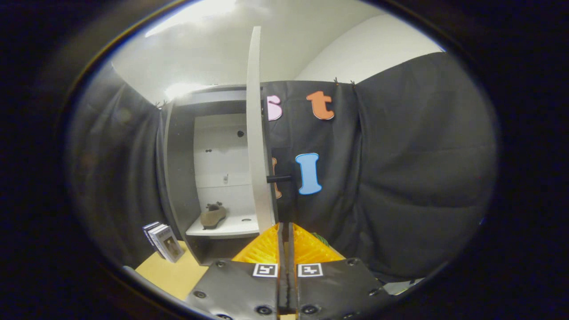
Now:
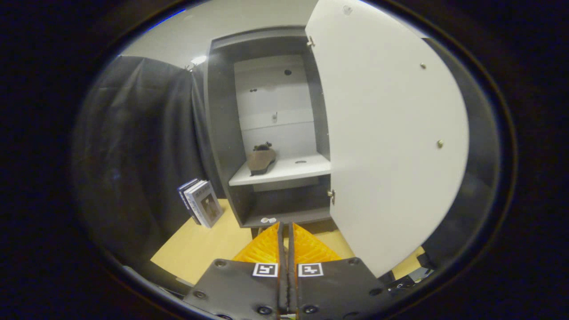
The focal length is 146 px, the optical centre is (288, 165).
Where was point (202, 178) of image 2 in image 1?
[163, 223]
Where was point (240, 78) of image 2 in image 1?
[199, 135]
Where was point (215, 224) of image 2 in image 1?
[178, 261]
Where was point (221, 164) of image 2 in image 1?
[178, 217]
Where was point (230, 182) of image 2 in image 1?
[187, 232]
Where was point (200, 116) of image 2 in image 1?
[163, 162]
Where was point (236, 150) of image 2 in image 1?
[191, 207]
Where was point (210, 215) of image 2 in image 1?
[172, 253]
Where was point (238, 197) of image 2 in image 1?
[194, 243]
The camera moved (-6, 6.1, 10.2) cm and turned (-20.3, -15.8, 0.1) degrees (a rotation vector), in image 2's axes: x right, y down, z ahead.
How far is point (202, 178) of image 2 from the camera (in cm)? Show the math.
Same point in image 1: (163, 223)
Lens distortion: too large to triangulate
Estimated depth ≈ 96.1 cm
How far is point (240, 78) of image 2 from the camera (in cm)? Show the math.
Same point in image 1: (199, 135)
Lens distortion: too large to triangulate
Estimated depth ≈ 56.0 cm
